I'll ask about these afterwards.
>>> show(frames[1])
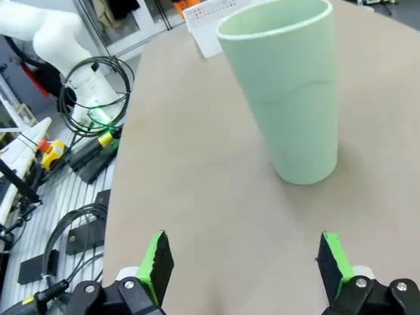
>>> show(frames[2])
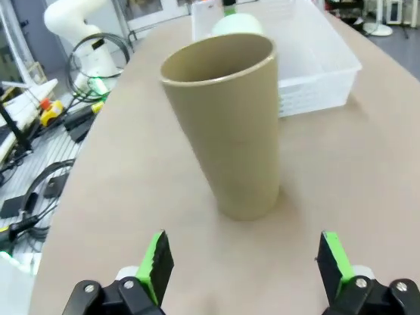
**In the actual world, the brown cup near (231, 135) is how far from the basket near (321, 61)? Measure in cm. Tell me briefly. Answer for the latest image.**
Approximately 31.8 centimetres.

